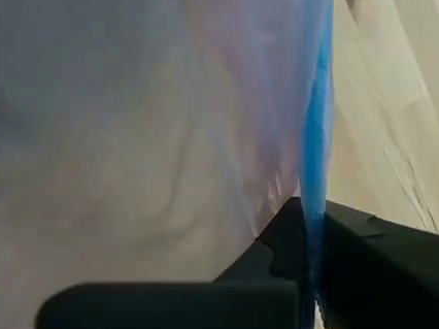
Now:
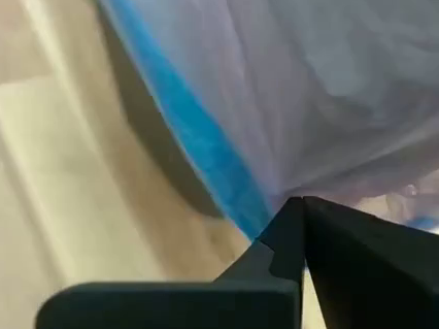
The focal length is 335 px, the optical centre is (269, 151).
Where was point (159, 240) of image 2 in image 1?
[19, 242]
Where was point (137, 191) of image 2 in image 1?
out of view
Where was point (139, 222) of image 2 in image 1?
out of view
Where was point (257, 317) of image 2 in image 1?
on the gripper
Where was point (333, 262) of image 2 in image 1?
on the gripper
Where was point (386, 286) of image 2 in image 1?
on the gripper
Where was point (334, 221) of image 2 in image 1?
on the gripper
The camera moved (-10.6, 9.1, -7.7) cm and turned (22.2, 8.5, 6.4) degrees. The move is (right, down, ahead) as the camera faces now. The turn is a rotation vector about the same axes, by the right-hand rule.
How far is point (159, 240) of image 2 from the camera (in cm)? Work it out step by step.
Match in image 1: (19, 242)
Lens distortion: small
Without the rotation = (19, 242) rotated by (-22.2, -8.5, -6.4) degrees = (-127, 487)
Disparity in x = -127 - 159 = -286 px
Pixels from centre = -127 - 269 = -396 px
Depth = (focal length * move right - pixels from centre * move ahead) / disparity = (335 * (-10.6) - (-396) * (-7.7)) / (-286) = (-3551 - 3049.2) / (-286) = -6600.2 / (-286) = 23.1 cm
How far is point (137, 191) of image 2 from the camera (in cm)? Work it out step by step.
Match in image 1: out of view, so can't triangulate
Depth ~ 23.6 cm
